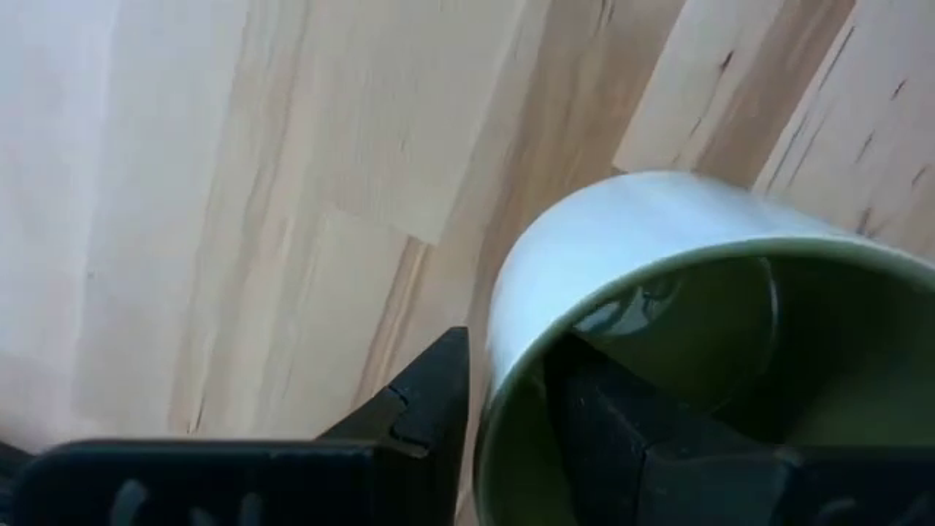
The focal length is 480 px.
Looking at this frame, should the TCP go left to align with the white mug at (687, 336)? No.
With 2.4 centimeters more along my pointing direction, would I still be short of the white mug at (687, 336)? Yes.
